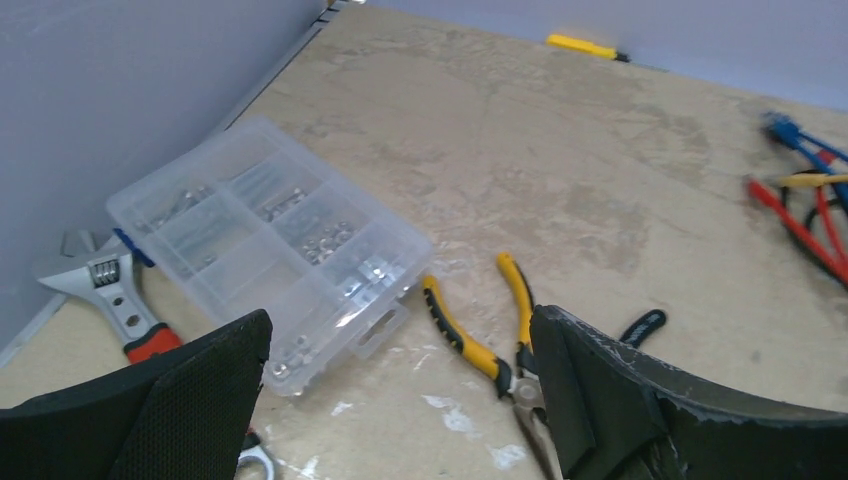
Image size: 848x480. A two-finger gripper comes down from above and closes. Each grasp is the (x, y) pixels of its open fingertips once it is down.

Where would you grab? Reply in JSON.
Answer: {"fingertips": [[496, 292], [537, 284]]}

